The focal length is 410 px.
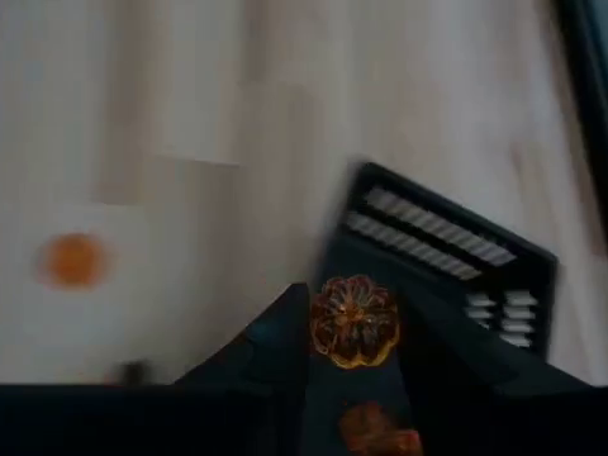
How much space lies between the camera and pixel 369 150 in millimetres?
236

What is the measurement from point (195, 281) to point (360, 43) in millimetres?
175

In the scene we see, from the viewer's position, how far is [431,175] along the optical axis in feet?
0.801

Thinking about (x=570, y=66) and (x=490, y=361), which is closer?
(x=490, y=361)

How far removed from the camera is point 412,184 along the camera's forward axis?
0.178 meters

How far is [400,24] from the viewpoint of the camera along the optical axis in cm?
26.8

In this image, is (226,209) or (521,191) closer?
(226,209)

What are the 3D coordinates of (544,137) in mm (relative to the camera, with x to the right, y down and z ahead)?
(165, -62, 279)

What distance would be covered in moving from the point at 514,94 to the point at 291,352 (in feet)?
0.925

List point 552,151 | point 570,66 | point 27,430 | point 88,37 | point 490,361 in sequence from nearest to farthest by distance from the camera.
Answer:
point 27,430 < point 490,361 < point 88,37 < point 552,151 < point 570,66

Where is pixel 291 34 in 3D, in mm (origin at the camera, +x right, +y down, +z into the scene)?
(-7, -113, 241)

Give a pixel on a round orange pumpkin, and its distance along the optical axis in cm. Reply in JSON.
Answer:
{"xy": [354, 321], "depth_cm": 10.5}

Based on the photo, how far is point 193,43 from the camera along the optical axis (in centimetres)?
22.1

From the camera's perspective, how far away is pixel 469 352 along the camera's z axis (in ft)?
0.220

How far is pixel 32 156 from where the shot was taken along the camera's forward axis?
185 millimetres

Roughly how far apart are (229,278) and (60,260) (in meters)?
0.073

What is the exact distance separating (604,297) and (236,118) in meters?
0.254

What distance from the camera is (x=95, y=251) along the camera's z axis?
182 millimetres
